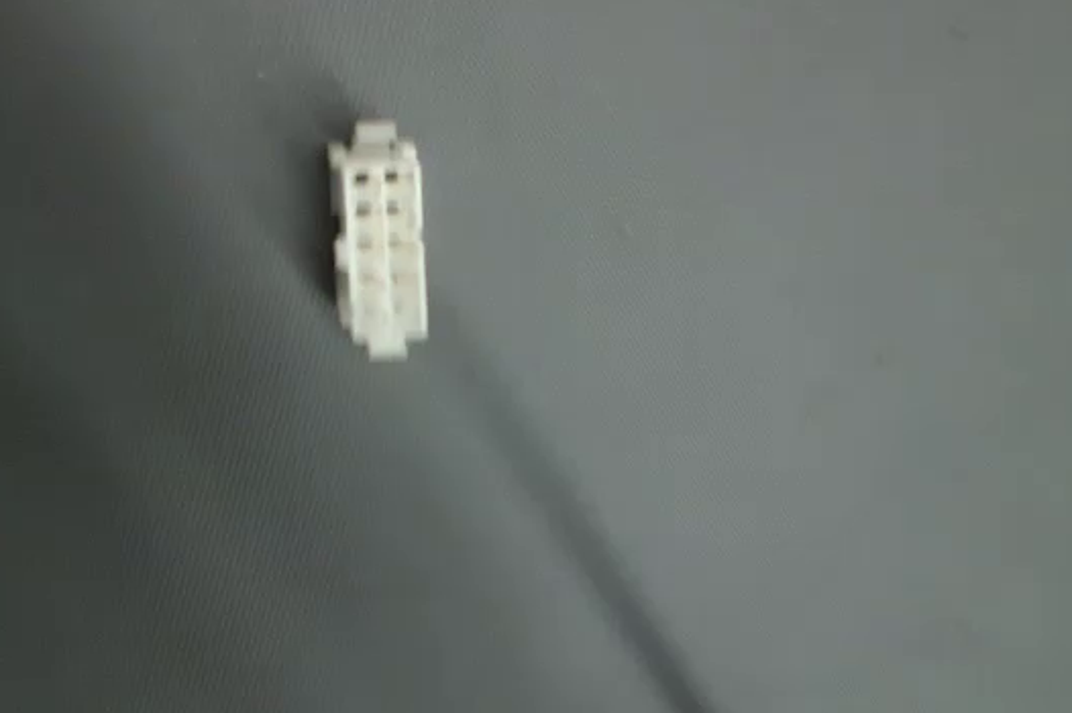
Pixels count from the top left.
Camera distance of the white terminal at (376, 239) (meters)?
The white terminal at (376, 239) sits about 0.165 m away.
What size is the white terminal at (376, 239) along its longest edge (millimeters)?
close to 34 mm
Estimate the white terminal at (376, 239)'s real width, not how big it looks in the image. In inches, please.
Maybe 0.5 in.
